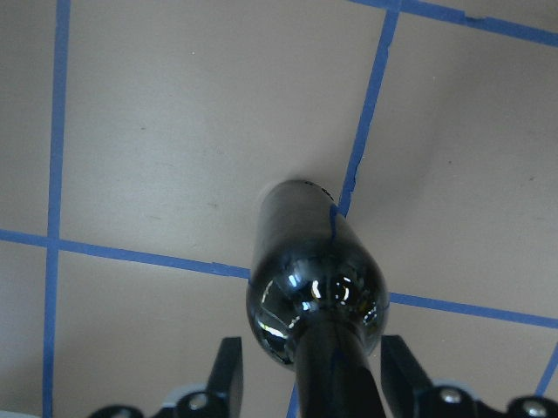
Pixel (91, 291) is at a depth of 36.2 centimetres.
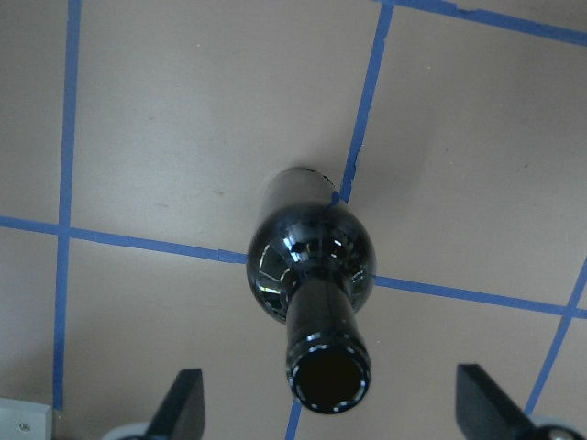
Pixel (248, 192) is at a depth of 37.4 centimetres.
